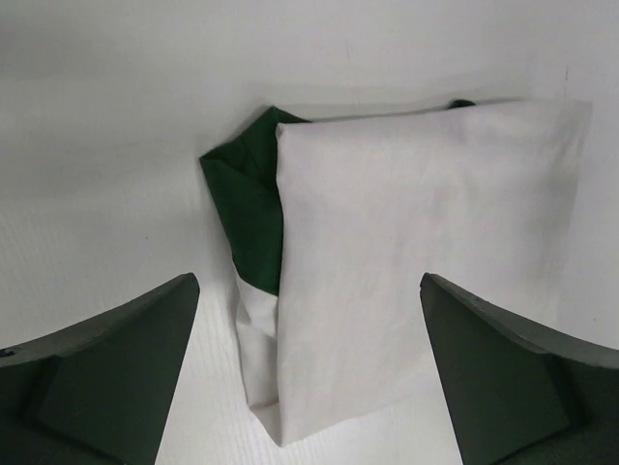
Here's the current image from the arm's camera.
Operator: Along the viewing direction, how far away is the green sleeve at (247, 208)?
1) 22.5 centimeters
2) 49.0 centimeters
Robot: 1
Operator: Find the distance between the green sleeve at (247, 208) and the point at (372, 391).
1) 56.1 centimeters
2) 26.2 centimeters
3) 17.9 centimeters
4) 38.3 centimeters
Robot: 3
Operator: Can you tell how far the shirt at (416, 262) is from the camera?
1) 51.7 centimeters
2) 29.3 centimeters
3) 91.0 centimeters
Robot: 2
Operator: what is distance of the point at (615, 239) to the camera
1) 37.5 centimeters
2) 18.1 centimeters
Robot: 1
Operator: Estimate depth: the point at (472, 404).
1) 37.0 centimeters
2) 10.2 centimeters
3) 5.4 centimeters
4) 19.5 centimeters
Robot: 2
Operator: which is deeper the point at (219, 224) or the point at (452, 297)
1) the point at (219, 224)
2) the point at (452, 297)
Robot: 1
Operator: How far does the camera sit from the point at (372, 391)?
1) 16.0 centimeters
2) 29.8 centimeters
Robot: 2
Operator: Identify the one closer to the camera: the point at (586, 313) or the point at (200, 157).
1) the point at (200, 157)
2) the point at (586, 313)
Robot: 1
